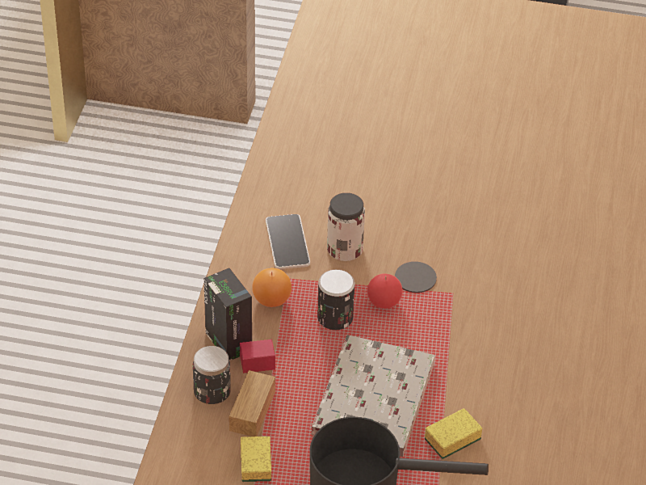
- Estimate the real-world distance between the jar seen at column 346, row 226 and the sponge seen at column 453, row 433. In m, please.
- 0.54 m
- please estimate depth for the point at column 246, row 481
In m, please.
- 3.63 m
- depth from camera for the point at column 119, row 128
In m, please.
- 5.69 m
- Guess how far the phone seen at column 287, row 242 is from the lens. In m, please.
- 4.08 m
